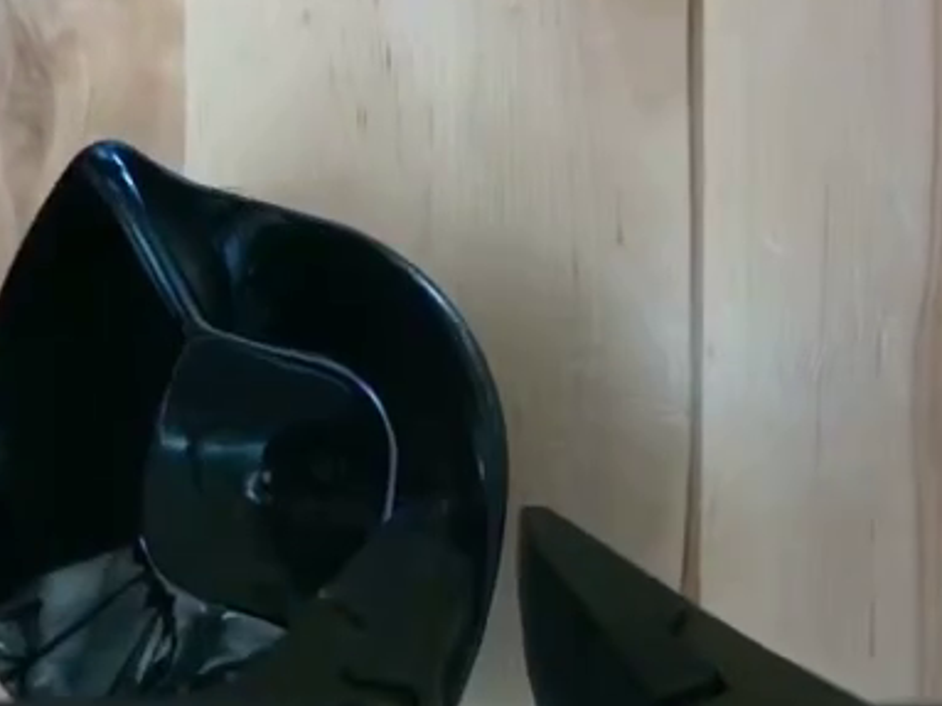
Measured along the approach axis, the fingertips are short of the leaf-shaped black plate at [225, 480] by 1 in.
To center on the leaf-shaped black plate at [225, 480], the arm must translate left.
